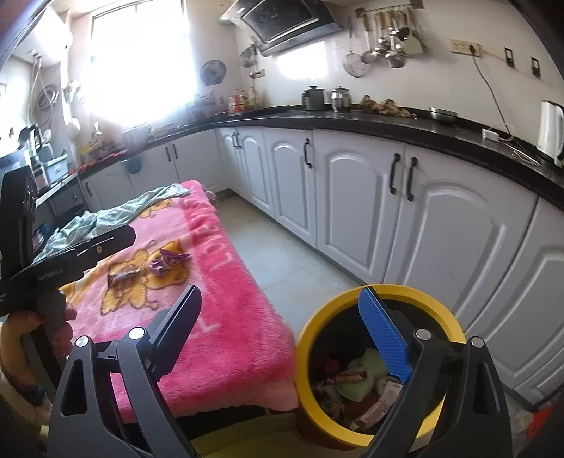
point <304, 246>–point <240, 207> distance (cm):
79
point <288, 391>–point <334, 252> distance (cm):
81
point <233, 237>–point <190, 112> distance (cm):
146
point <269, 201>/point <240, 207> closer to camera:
point <269, 201>
